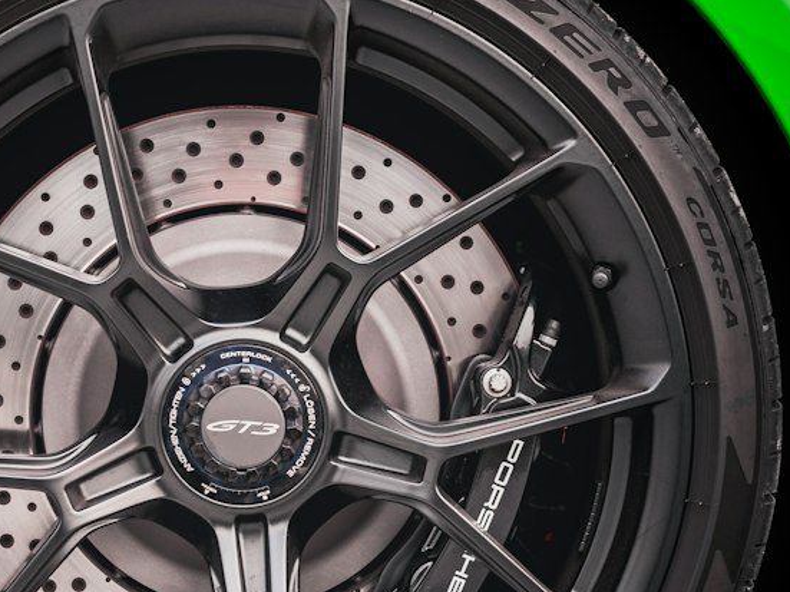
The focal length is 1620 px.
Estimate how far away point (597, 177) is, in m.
0.99
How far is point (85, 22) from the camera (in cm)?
98.2
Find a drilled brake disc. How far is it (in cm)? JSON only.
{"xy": [73, 364], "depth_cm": 110.5}
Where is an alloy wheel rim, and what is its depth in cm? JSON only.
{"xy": [126, 443], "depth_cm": 101.5}
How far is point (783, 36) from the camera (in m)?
0.96
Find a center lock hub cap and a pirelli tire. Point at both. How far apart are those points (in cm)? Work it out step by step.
Center lock hub cap: pixel (243, 425), depth ≈ 100.0 cm
Pirelli tire: pixel (360, 379), depth ≈ 103.6 cm
Offset in the image plane ≈ 8.1 cm
Depth offset = 103.6 - 100.0 = 3.6 cm
Distance = √(offset in the image plane² + depth offset²) = √(8.1² + 3.6²) = 8.9 cm
